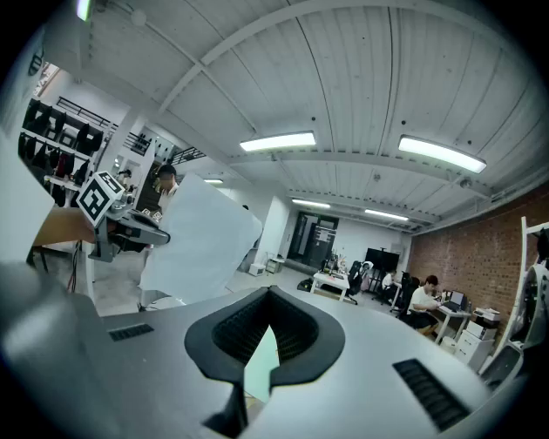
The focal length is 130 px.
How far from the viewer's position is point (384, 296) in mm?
3028

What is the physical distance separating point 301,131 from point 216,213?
155.5 centimetres

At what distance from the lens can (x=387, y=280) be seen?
10.119ft

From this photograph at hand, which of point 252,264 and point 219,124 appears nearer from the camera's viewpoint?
point 219,124

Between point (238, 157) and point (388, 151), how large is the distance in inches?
119.65

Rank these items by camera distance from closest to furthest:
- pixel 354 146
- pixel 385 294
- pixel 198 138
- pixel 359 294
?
1. pixel 354 146
2. pixel 198 138
3. pixel 385 294
4. pixel 359 294

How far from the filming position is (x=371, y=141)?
57.53 inches

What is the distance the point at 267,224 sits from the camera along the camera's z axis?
3.744 meters

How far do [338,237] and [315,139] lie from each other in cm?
406.1

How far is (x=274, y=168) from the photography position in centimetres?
316.2

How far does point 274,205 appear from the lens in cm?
389.0

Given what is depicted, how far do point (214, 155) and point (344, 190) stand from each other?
336.1 cm

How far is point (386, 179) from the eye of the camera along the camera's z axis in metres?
2.087

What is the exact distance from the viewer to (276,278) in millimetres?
3577

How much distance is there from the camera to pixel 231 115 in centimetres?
173.1

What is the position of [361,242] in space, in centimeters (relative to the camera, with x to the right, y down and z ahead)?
(313.4, 82.8, 424.0)

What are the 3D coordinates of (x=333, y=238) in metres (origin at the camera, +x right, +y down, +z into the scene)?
(2.213, 0.702, 4.699)

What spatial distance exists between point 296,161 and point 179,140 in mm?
8285

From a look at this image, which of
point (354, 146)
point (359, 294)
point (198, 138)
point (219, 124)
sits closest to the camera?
point (354, 146)

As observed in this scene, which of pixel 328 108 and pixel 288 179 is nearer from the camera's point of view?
pixel 328 108

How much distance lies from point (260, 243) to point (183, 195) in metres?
3.485

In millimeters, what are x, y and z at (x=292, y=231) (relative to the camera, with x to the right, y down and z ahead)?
(748, 495, 5484)

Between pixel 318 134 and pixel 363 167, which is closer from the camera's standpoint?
pixel 318 134
